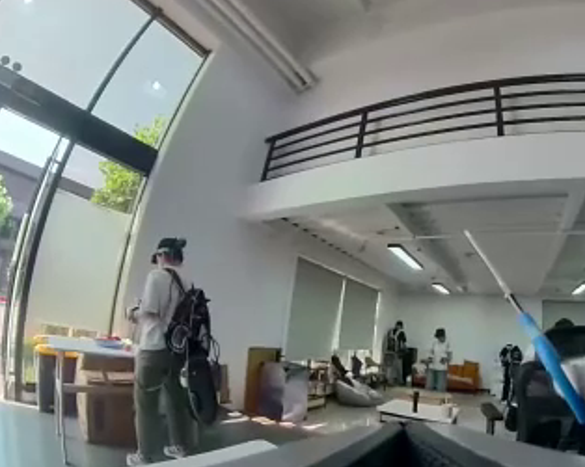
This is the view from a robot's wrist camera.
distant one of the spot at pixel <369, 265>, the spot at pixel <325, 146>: spot at pixel <369, 265>
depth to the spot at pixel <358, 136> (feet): 10.5
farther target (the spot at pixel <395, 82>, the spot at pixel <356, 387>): spot at pixel <356, 387>
